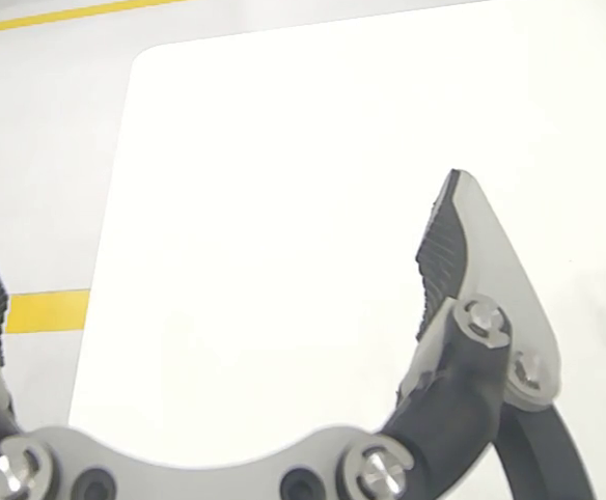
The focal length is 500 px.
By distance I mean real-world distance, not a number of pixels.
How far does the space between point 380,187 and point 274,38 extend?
0.700 ft

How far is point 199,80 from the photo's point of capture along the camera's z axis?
444mm

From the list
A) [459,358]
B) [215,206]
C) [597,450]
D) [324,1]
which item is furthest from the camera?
[324,1]

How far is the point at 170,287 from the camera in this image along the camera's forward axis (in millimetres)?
328

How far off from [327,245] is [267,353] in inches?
3.25

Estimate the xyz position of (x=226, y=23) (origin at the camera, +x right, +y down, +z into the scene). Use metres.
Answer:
(-0.272, -0.843, 1.742)

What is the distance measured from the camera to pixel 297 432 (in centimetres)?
28.4

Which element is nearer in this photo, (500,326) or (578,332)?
(500,326)

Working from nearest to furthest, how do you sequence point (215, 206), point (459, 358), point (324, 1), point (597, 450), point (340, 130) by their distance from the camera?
point (459, 358), point (597, 450), point (215, 206), point (340, 130), point (324, 1)

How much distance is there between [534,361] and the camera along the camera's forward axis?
94 millimetres

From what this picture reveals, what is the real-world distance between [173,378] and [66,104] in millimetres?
1490

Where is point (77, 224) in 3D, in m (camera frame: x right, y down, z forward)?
(-0.575, -0.055, 1.215)

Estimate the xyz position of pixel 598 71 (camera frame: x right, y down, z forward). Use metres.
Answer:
(0.244, -0.147, 0.428)

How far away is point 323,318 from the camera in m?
0.32

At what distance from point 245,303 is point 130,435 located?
0.326ft

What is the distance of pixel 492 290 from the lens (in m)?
0.10

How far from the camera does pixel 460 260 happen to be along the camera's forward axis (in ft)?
0.35

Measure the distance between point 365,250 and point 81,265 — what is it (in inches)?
38.70

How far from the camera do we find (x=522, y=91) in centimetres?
41.8

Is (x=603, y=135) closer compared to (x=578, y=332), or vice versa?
(x=578, y=332)

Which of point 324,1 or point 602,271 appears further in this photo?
point 324,1

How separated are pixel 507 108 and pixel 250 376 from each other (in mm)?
286

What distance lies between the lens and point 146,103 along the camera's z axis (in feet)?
1.40
